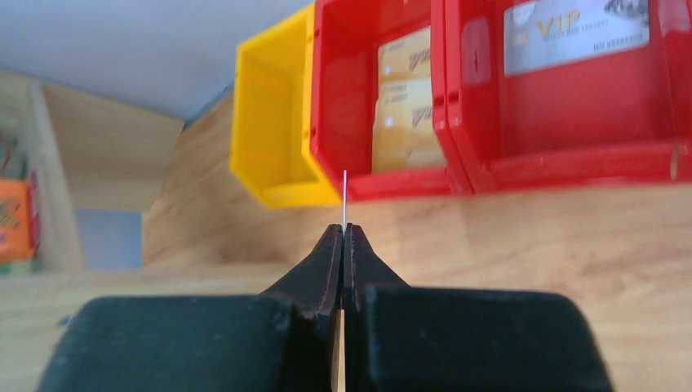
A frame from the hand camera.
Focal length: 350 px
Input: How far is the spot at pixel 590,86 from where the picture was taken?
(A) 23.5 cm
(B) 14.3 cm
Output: (A)
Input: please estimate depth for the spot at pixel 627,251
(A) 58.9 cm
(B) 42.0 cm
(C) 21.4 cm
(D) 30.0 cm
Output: (C)
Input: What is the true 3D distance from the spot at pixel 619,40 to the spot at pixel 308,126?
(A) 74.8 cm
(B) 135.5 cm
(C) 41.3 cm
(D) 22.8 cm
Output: (D)
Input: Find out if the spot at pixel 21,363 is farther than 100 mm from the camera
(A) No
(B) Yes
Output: (B)
